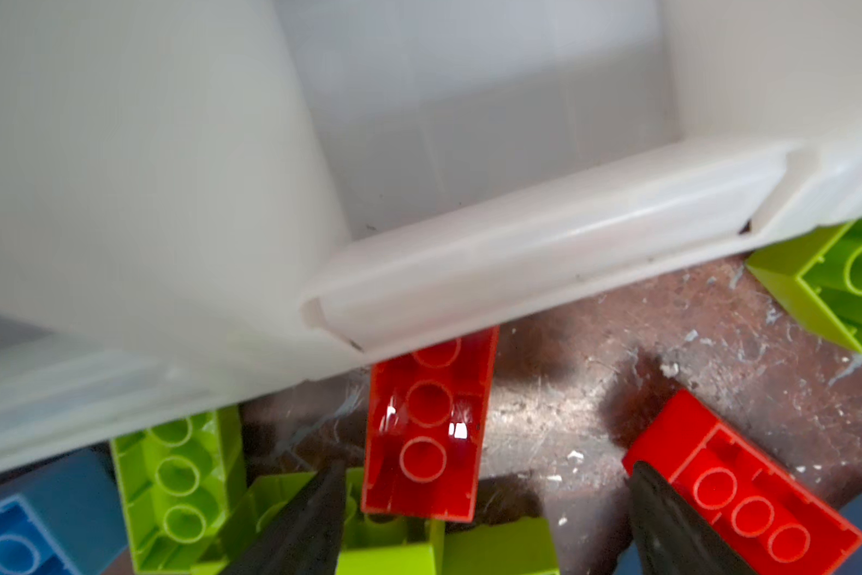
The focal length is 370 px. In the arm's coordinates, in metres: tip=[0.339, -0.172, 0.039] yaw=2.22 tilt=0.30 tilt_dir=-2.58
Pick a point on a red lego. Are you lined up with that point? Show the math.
Red lego: pixel (792, 537)
Spot straight below the gripper: (482, 464)
Offset right in the image ~ 0.097 m
Offset up in the image ~ -0.028 m
Image right, in the arm's axes = (cos(yaw), sin(yaw)) = (cos(2.22), sin(2.22)) = (-0.605, 0.797)
Image up, in the arm's axes = (-sin(yaw), cos(yaw)) = (-0.797, -0.605)
Move = offset right * image right + offset up * image up = 0.097 * (-0.605, 0.797) + (-0.028) * (-0.797, -0.605) = (-0.036, 0.094) m
Target = tip + move = (0.339, -0.172) + (-0.036, 0.094) = (0.303, -0.078) m
Distance to move = sqrt((-0.036)**2 + 0.094**2) = 0.101 m
Lined up (within 0.02 m)? 0.101 >= 0.02, so no
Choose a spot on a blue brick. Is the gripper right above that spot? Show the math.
Blue brick: pixel (628, 571)
Spot straight below the gripper: (482, 464)
Offset right in the image ~ 0.050 m
Offset up in the image ~ -0.049 m
Image right, in the arm's axes = (cos(yaw), sin(yaw)) = (cos(2.22), sin(2.22)) = (-0.605, 0.797)
Image up, in the arm's axes = (-sin(yaw), cos(yaw)) = (-0.797, -0.605)
Move = offset right * image right + offset up * image up = 0.050 * (-0.605, 0.797) + (-0.049) * (-0.797, -0.605) = (0.009, 0.069) m
Target = tip + move = (0.339, -0.172) + (0.009, 0.069) = (0.348, -0.103) m
Distance to move = sqrt(0.009**2 + 0.069**2) = 0.070 m
Lined up (within 0.02 m)? 0.070 >= 0.02, so no
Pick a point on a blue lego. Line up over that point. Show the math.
Blue lego: pixel (64, 498)
Spot straight below the gripper: (482, 464)
Offset right in the image ~ -0.121 m
Offset up in the image ~ -0.011 m
Image right, in the arm's axes = (cos(yaw), sin(yaw)) = (cos(2.22), sin(2.22)) = (-0.605, 0.797)
Image up, in the arm's axes = (-sin(yaw), cos(yaw)) = (-0.797, -0.605)
Move = offset right * image right + offset up * image up = -0.121 * (-0.605, 0.797) + (-0.011) * (-0.797, -0.605) = (0.082, -0.090) m
Target = tip + move = (0.339, -0.172) + (0.082, -0.090) = (0.421, -0.262) m
Distance to move = sqrt(0.082**2 + (-0.090)**2) = 0.122 m
Lined up before moving (within 0.02 m)? 0.122 >= 0.02, so no
